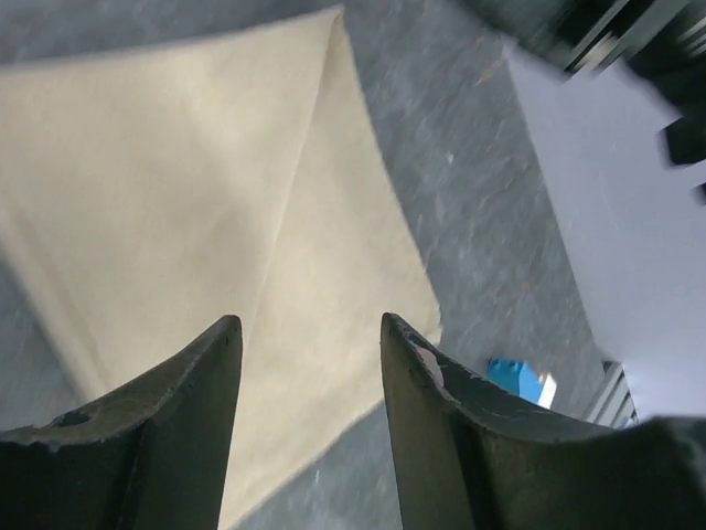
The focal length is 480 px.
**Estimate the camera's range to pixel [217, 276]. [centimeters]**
Approx. 26.5 cm.

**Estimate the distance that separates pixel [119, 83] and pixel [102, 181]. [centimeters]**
Approx. 5.3 cm.

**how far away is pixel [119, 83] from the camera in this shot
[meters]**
Approx. 0.236 m.

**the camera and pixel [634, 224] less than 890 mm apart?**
Yes.

